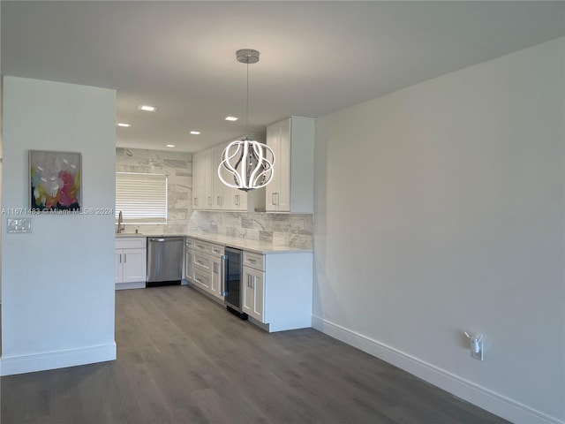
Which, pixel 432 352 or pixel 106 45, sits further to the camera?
pixel 432 352

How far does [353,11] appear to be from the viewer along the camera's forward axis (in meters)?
2.17

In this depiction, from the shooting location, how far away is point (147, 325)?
4.73 meters

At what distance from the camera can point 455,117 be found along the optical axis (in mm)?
3104

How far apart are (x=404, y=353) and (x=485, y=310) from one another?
0.92 meters

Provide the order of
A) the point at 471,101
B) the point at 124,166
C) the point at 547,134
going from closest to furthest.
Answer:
the point at 547,134 < the point at 471,101 < the point at 124,166

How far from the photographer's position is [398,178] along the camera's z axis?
3613 millimetres

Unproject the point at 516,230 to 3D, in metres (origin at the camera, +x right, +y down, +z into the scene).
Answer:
(1.52, 0.12, 2.69)

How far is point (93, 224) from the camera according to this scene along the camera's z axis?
3.61 metres

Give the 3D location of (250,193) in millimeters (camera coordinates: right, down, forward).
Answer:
(-450, -265, 5773)

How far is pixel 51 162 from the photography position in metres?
3.45

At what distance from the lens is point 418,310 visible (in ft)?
11.2

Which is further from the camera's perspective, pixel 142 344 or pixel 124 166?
pixel 124 166

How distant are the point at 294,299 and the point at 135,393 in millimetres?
2086

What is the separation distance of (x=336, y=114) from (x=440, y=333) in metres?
2.42

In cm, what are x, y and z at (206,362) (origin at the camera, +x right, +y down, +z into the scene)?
(-67, 133, 364)

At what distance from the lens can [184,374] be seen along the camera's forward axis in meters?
3.37

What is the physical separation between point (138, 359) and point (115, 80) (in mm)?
2413

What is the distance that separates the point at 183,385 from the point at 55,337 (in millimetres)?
1230

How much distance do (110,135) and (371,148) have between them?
2.38m

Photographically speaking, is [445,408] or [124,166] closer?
[445,408]

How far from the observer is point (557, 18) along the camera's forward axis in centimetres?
223

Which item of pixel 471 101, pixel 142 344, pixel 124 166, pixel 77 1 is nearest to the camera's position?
pixel 77 1
